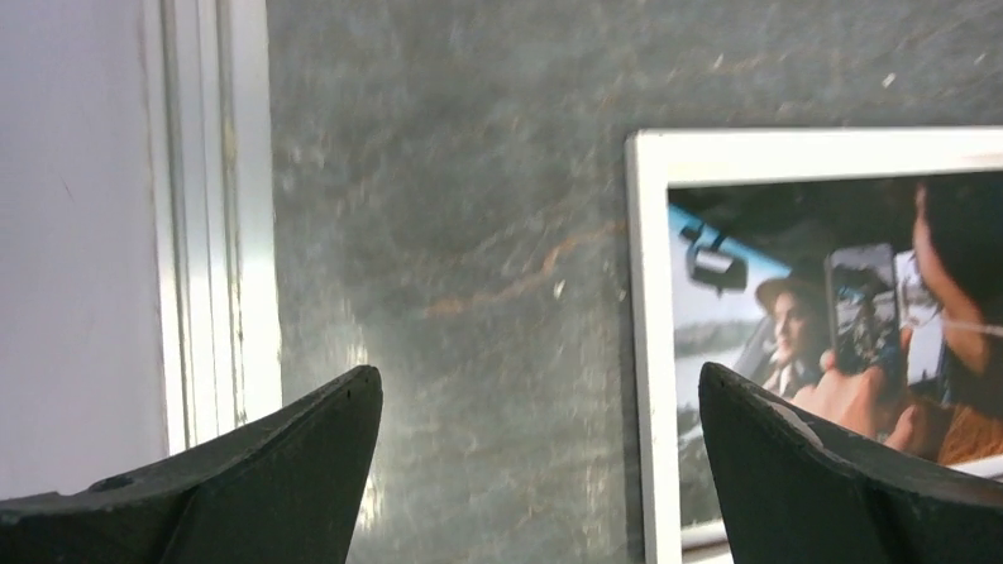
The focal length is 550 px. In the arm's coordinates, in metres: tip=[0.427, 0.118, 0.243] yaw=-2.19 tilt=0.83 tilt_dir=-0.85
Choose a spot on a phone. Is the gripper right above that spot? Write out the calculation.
Phone: pixel (861, 281)
Going straight down, the gripper lands at: (458, 307)
Error right in the image ≈ 0.335 m
Error up in the image ≈ 0.011 m
Image right, in the arm's axes = (cos(yaw), sin(yaw)) = (cos(-2.19), sin(-2.19)) = (-0.580, -0.814)
Image up, in the arm's axes = (-sin(yaw), cos(yaw)) = (0.814, -0.580)
Move = error right · image right + error up · image up = 0.335 · (-0.580, -0.814) + 0.011 · (0.814, -0.580) = (-0.185, -0.279) m
New position = tip + move = (0.427, 0.118) + (-0.185, -0.279) = (0.242, -0.161) m
Length of the move = √((-0.185)² + (-0.279)²) = 0.335 m
Lined up (within 0.02 m)? 0.335 ≥ 0.02, so no
